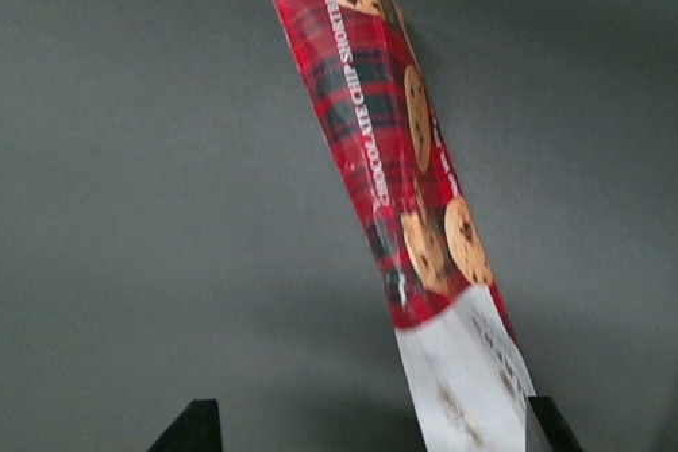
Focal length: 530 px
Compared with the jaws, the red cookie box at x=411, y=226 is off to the right.
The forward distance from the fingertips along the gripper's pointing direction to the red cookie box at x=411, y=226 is 1.5in.
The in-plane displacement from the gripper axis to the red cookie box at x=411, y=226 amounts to 0.5in to the right and 1.9in up.
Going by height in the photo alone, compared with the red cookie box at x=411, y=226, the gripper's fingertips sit lower.
